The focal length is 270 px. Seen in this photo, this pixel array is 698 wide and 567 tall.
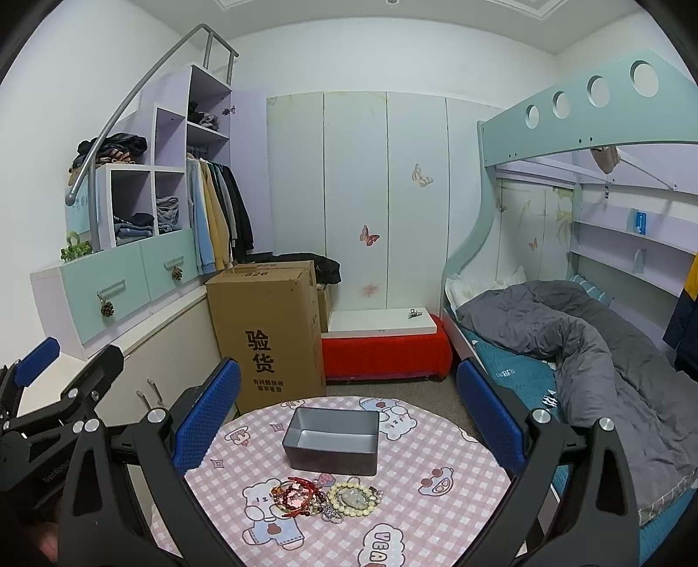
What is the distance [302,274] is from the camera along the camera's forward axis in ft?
3.58

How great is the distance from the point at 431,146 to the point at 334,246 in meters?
0.90

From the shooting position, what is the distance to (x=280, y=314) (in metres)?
1.06

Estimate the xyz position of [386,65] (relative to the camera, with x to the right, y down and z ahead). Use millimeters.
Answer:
(251, -1430, 1319)

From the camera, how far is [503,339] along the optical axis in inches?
44.25

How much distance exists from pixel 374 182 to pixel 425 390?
4.291ft

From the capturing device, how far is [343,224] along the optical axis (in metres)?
1.65

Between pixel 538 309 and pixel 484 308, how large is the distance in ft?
1.04

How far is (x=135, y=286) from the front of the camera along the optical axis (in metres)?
0.74

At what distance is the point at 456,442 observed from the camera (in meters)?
0.39

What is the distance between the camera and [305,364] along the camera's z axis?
45.15 inches

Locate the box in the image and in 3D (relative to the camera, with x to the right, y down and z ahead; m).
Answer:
(332, 441), at (-0.029, 0.278, 0.420)

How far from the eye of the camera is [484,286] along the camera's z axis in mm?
1633

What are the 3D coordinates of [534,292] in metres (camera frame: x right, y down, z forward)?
(1.102, 0.048, 1.320)

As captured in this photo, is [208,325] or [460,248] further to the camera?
[460,248]

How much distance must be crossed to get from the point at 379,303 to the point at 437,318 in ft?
1.36

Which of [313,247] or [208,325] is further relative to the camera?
[313,247]

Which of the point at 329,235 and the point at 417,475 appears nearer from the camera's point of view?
the point at 417,475
